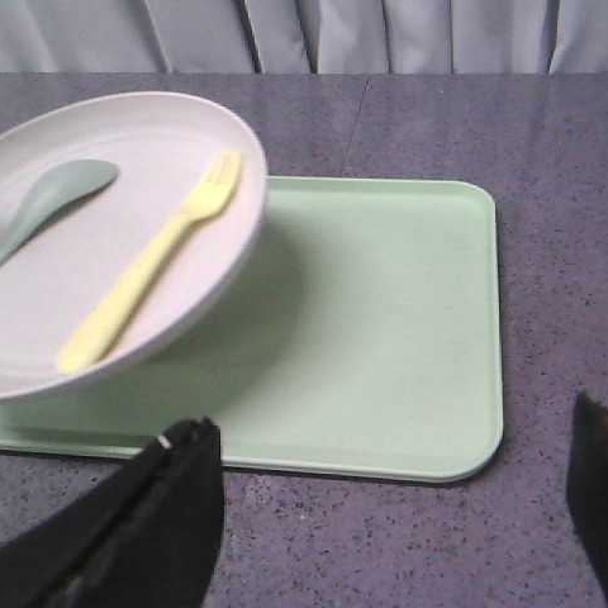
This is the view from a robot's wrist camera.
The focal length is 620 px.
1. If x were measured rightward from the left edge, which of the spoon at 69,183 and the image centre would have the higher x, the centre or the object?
The centre.
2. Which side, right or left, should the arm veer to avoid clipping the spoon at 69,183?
Right.
